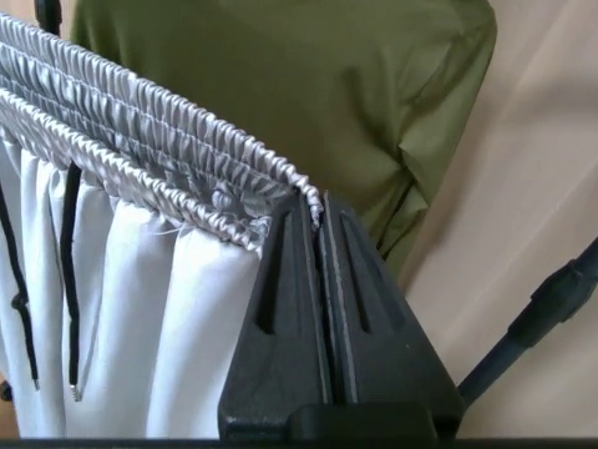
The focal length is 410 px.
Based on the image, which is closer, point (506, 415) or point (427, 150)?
point (427, 150)

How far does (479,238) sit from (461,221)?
0.036m

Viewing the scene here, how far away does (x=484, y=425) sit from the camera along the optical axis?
0.786 m

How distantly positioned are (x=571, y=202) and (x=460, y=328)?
0.916ft

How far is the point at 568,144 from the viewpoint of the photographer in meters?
0.464

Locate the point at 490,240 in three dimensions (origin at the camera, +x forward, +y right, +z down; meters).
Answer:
(0.573, 0.264, 0.021)

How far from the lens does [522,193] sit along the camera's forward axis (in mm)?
517

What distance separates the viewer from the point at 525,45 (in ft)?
1.406

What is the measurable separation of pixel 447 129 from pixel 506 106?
130 mm

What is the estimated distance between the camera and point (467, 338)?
690 millimetres

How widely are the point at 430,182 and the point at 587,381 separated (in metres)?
0.467

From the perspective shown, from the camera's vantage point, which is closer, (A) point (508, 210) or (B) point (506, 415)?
(A) point (508, 210)

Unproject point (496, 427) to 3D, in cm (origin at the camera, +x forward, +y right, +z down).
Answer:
(77.1, 36.8, 37.9)

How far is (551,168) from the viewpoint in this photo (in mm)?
486

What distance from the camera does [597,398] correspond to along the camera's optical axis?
0.639 metres

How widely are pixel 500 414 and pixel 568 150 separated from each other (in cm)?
52.1

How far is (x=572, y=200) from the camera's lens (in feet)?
1.625

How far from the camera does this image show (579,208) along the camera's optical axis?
49.8cm

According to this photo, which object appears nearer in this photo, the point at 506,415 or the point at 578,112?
the point at 578,112

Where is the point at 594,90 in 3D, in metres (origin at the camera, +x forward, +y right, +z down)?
(0.426, 0.304, -0.138)

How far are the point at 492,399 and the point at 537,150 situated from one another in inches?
19.04
